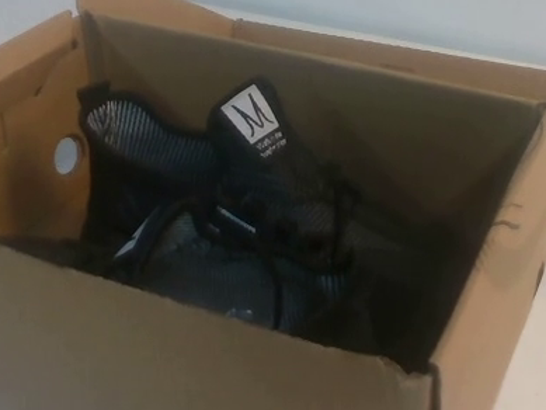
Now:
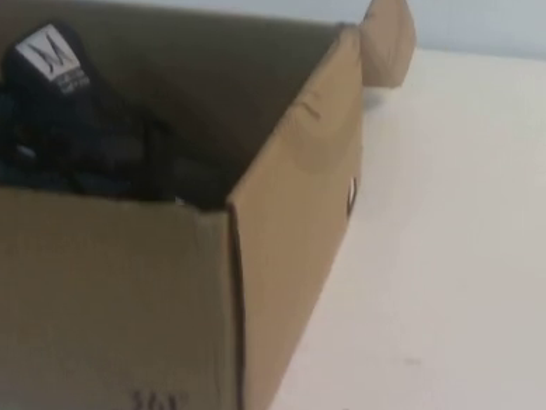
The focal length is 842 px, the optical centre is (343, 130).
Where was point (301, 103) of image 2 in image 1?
[502, 221]
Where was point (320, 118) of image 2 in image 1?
[519, 227]
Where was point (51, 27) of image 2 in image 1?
[254, 87]
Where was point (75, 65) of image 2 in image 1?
[274, 127]
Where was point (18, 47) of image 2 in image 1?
[223, 107]
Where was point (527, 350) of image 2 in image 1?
out of view
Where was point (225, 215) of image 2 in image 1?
[428, 378]
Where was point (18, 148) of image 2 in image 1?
[219, 209]
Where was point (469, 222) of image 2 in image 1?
out of view
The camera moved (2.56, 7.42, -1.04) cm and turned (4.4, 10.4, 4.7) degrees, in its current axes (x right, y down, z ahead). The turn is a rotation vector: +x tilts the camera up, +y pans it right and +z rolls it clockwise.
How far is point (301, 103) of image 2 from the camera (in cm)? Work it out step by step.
In image 1: (502, 221)
Lens distortion: small
Corrected for the turn = (502, 221) rotated by (-4.4, -10.4, -4.7) degrees = (358, 278)
Shift in y = 278 - 103 = 175 px
Pixels from centre = 278 - 130 = 148 px
Depth = (focal length * move down - pixels from centre * move ahead) / shift = (842 * 7.42 - 148 * (-1.04)) / 175 = (6247.64 - (-153.92)) / 175 = 6401.56 / 175 = 36.6 cm
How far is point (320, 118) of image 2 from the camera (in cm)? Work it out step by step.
In image 1: (519, 227)
Lens distortion: small
Corrected for the turn = (519, 227) rotated by (-4.4, -10.4, -4.7) degrees = (375, 282)
Shift in y = 282 - 118 = 164 px
Pixels from centre = 282 - 130 = 152 px
Depth = (focal length * move down - pixels from centre * move ahead) / shift = (842 * 7.42 - 152 * (-1.04)) / 164 = (6247.64 - (-158.08)) / 164 = 6405.72 / 164 = 39.1 cm
